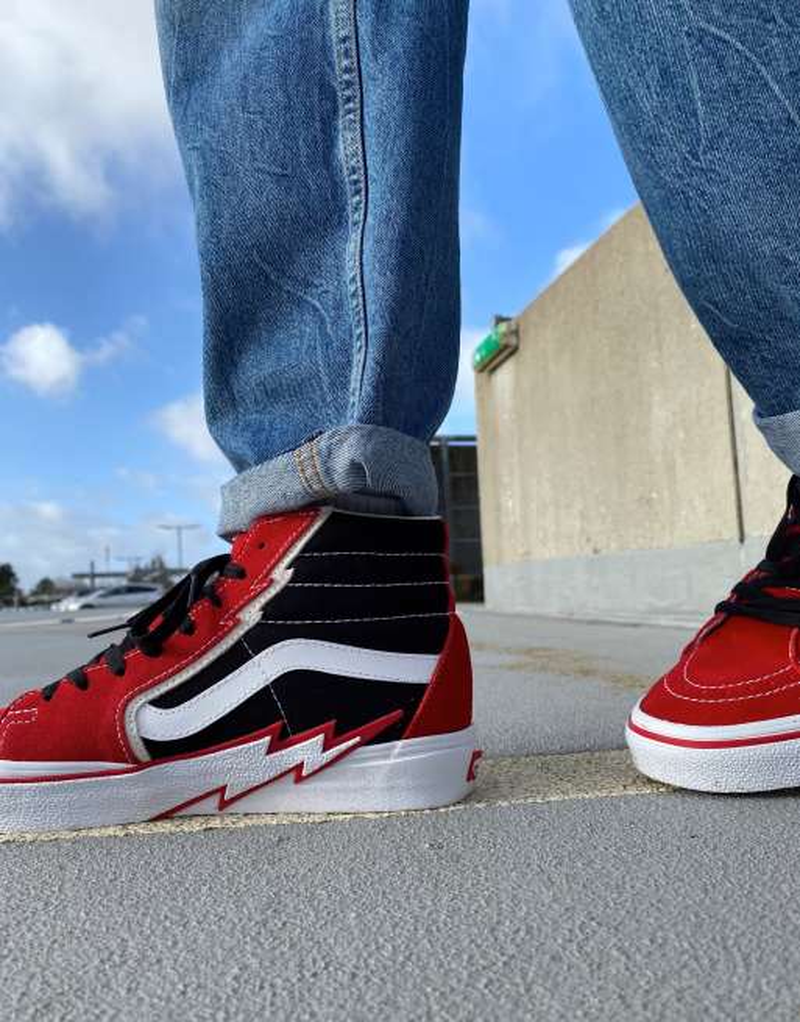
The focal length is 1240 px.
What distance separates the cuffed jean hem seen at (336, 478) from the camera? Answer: 63.3 centimetres.
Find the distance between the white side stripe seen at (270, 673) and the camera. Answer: 64.5 centimetres.
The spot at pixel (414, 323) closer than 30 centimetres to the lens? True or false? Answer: False.
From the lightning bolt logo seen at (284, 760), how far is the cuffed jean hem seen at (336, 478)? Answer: 14.6 centimetres.
